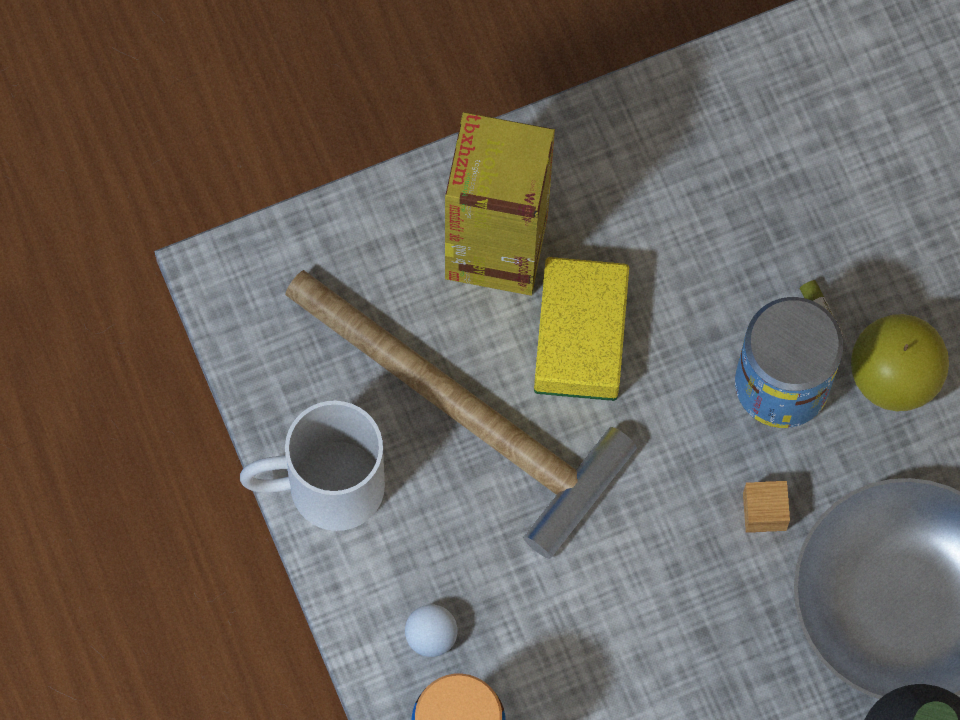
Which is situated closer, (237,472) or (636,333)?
(636,333)

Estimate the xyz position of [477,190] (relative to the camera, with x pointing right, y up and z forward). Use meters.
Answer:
(-0.002, 0.125, 2.806)

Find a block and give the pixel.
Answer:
(766, 506)

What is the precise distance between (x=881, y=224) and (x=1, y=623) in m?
1.08

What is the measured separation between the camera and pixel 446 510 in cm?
293.8

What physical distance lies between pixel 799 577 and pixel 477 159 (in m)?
0.40

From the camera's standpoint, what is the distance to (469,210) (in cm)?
282.5

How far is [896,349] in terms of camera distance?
290.8 cm

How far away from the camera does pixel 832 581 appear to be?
9.563ft

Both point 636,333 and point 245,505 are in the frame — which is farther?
point 245,505

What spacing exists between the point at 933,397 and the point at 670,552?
23.5 cm

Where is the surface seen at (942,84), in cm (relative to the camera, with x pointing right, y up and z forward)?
(36.9, 22.0, 304.5)

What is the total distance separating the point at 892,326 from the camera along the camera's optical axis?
2918 mm

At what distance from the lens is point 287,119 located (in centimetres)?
382.4

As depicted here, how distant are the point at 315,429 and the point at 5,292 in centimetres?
93.9

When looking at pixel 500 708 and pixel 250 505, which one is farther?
pixel 250 505

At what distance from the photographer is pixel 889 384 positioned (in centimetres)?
291.0

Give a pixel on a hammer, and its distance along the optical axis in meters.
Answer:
[478,417], 2.934 meters

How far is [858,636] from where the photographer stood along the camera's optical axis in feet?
9.54
